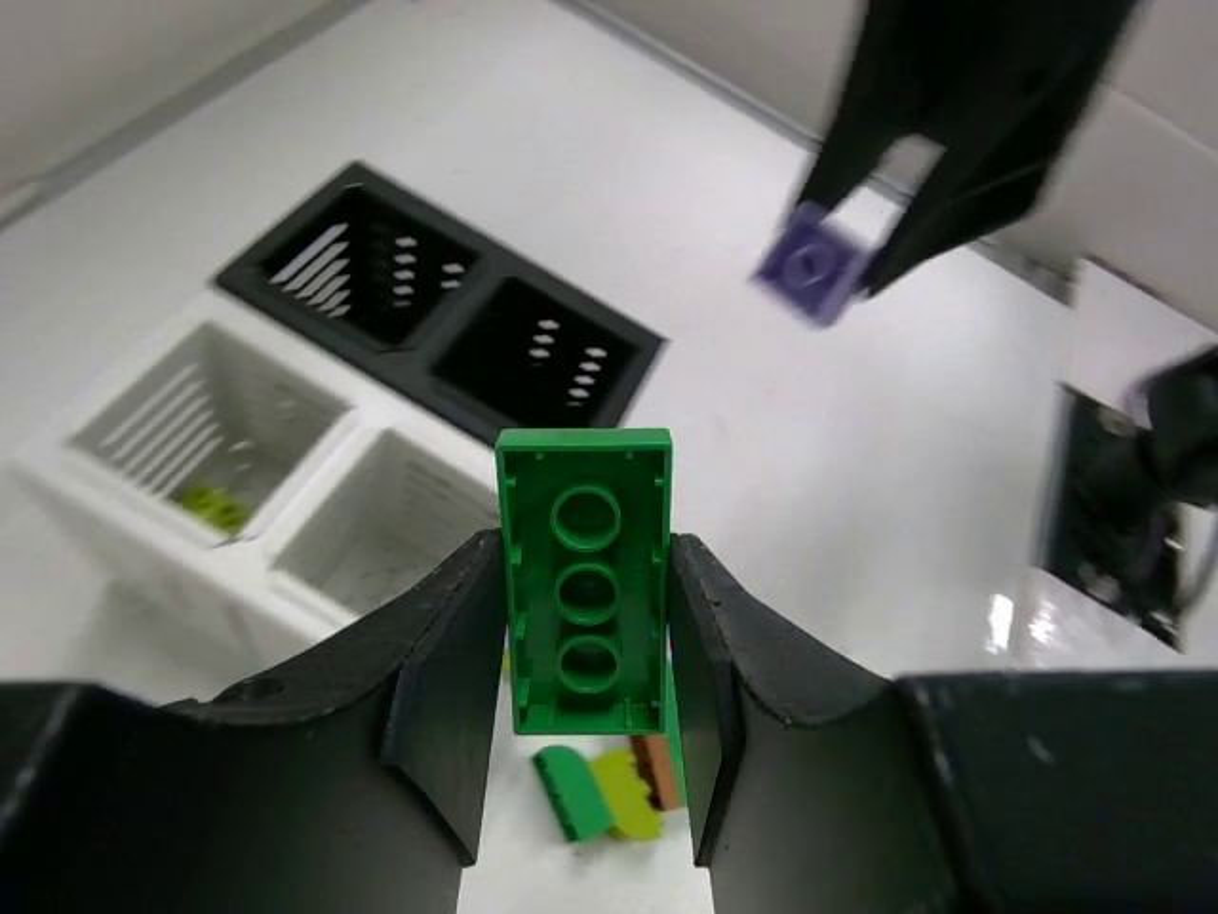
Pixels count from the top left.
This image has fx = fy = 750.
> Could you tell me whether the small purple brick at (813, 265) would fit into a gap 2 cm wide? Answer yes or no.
no
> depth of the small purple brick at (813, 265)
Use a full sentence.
The small purple brick at (813, 265) appears at a camera distance of 26.3 cm.
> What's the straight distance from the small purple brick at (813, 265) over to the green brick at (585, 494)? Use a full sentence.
From the small purple brick at (813, 265) to the green brick at (585, 494) it is 16.5 cm.
